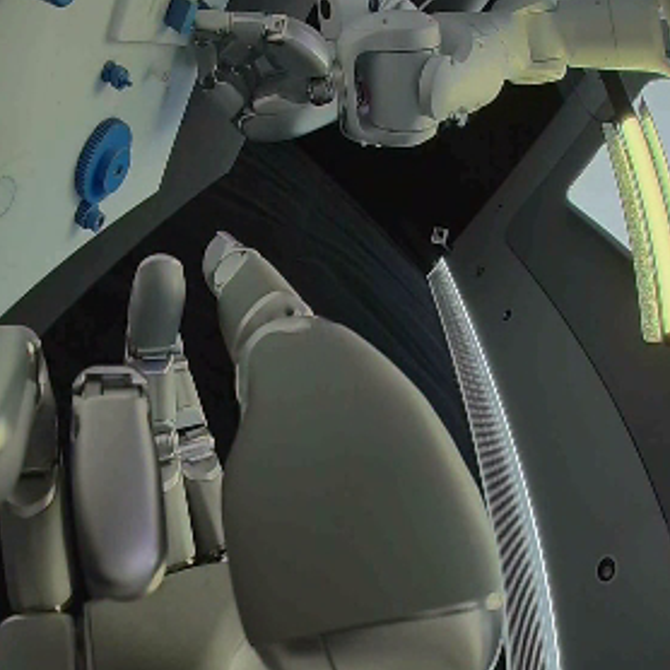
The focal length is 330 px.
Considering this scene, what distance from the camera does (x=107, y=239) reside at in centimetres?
31.0

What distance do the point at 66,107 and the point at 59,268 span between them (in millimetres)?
141

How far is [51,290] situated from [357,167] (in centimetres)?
280.2

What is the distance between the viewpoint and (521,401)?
199.5cm

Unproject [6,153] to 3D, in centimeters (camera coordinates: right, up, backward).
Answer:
(-17.0, 8.8, -10.5)

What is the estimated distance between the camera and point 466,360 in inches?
100.56

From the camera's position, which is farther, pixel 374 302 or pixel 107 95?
pixel 374 302

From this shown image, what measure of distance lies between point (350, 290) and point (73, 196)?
5.121 ft

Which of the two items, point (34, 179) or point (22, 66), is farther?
point (34, 179)

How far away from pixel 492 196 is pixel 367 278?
190.1 centimetres

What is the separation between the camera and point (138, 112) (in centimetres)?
23.0

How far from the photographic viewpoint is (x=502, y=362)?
2.263m

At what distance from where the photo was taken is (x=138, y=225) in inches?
15.37

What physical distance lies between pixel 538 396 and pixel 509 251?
43.56 inches

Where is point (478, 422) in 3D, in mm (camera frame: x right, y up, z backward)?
(1005, -458, -2153)

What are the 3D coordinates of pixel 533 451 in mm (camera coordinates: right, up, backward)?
(1220, -517, -1766)

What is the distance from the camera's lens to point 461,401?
7.542 feet

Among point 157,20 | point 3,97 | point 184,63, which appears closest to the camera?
point 3,97

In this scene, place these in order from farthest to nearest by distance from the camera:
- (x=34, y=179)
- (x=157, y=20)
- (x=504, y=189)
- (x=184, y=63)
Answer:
(x=504, y=189) > (x=184, y=63) > (x=157, y=20) > (x=34, y=179)

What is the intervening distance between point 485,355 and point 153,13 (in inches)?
103.21

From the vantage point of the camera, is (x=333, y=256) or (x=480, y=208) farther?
(x=480, y=208)

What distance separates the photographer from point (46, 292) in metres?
0.218

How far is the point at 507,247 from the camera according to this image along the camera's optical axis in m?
2.640
